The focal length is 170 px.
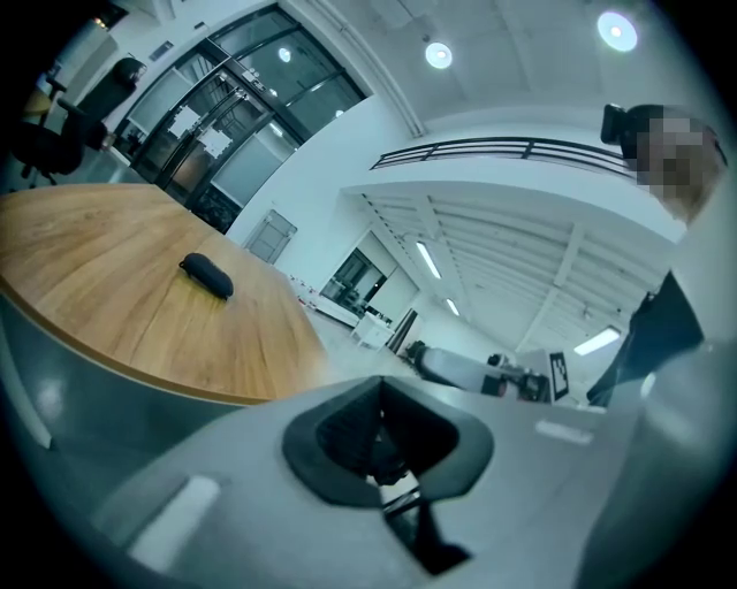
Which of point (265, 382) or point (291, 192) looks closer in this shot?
point (265, 382)

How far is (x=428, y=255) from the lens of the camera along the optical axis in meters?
2.983

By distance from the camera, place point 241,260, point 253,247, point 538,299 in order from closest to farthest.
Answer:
1. point 241,260
2. point 538,299
3. point 253,247

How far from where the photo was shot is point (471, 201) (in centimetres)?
174.9

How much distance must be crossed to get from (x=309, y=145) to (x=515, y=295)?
4.538 meters

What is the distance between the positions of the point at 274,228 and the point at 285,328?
306.4 cm

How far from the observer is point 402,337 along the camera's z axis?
556.7 centimetres

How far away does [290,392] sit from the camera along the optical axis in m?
0.297

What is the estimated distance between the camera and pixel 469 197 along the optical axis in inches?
59.19

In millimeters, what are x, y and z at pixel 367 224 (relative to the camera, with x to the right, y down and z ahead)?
(-241, -1527, 3812)

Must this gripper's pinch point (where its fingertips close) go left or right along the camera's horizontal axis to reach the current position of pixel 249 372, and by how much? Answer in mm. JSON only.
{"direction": "left", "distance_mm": 251}

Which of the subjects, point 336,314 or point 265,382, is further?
point 336,314

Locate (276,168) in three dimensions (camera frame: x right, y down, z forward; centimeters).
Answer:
(-192.8, -234.4, 261.3)

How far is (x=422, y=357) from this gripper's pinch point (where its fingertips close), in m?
0.071

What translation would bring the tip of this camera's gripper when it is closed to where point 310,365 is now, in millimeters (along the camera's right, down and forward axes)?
(-194, 149, 326)

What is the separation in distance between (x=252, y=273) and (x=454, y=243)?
111.47 inches

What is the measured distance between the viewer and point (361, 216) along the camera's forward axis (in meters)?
3.650

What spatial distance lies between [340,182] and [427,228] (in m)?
2.000

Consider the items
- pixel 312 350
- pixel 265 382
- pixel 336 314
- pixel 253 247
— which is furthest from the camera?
pixel 336 314

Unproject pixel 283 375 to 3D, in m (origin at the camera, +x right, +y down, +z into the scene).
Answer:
(-0.205, 0.183, 0.327)

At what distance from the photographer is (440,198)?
2.061m

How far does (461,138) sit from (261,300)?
3333mm

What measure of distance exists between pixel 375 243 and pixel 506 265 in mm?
3101

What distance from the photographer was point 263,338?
0.385 m

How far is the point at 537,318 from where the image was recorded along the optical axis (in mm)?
2349

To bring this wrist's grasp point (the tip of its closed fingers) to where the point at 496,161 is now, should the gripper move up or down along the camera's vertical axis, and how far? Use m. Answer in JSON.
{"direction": "up", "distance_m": 1.336}

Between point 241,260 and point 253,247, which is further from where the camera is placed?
point 253,247
